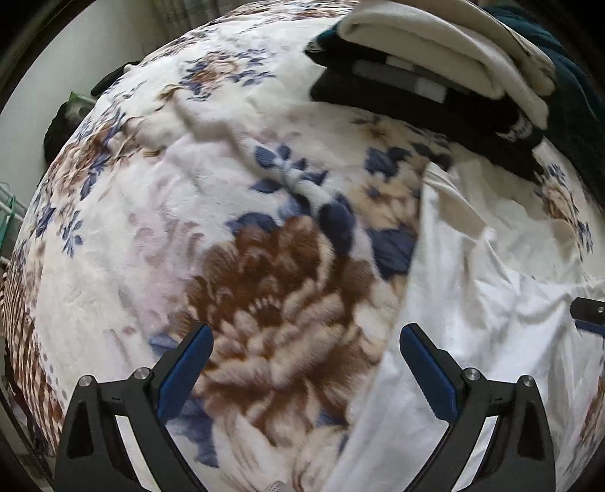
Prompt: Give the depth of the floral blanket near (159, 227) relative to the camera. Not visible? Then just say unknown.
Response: 17.2 cm

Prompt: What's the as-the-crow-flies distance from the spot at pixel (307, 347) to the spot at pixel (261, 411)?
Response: 5.4 cm

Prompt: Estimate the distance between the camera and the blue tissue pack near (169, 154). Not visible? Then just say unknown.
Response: unknown

